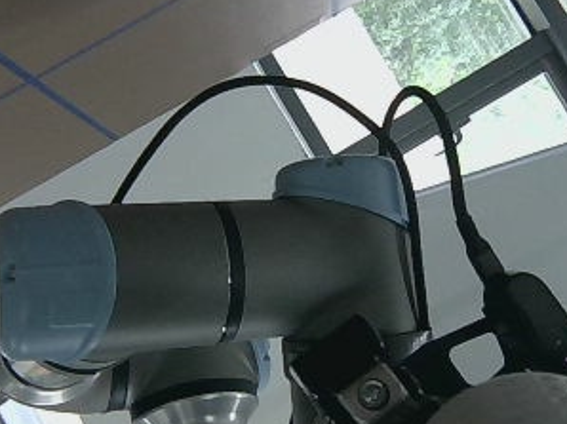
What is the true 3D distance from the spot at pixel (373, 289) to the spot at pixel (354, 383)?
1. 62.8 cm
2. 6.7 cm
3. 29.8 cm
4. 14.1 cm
4.
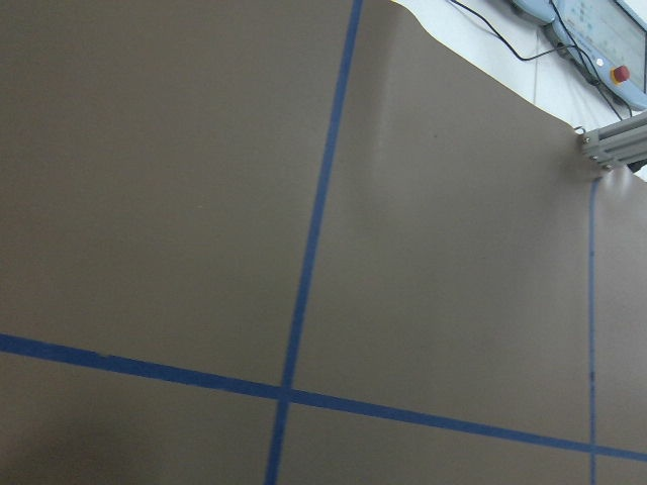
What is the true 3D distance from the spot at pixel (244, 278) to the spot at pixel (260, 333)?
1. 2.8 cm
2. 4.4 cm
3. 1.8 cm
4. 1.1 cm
2.
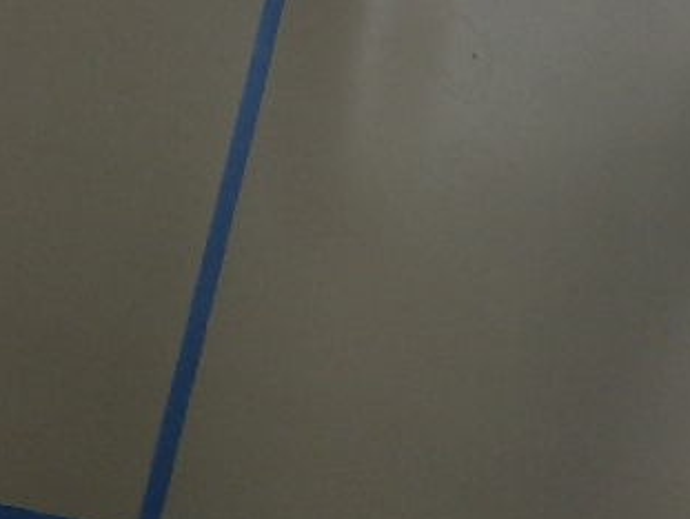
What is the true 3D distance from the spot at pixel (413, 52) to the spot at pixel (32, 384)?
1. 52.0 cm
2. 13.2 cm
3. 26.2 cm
3.
